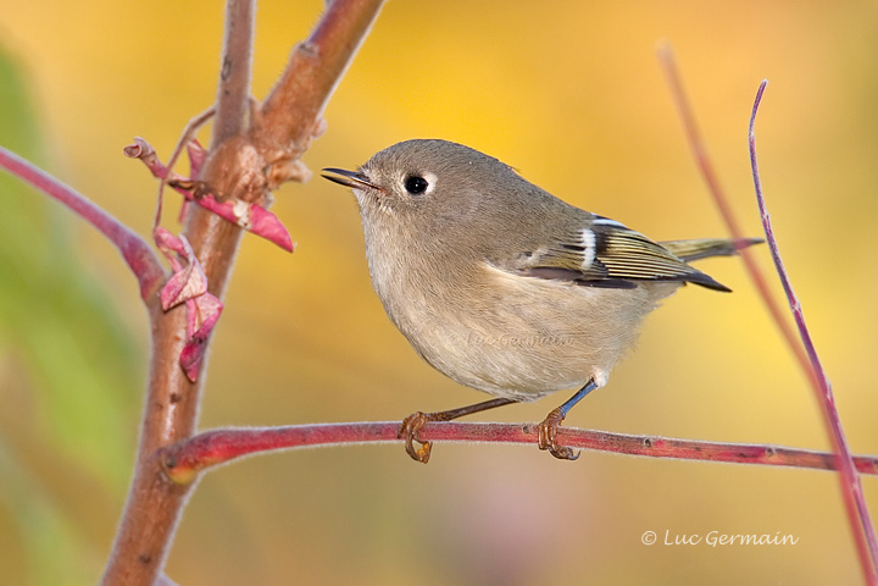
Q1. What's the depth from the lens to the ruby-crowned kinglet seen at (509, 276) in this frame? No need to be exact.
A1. Roughly 29 cm

